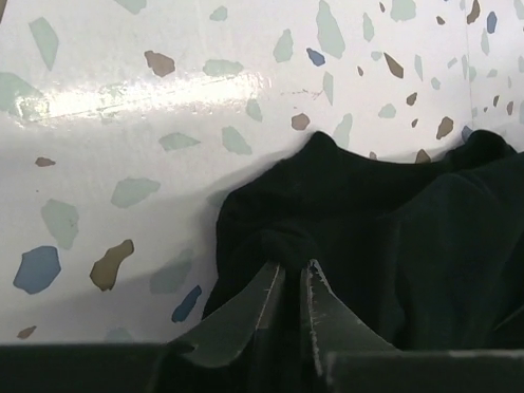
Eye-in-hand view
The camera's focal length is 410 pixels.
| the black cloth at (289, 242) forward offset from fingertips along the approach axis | 13 mm |
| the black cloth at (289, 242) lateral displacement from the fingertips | left: 2 mm |
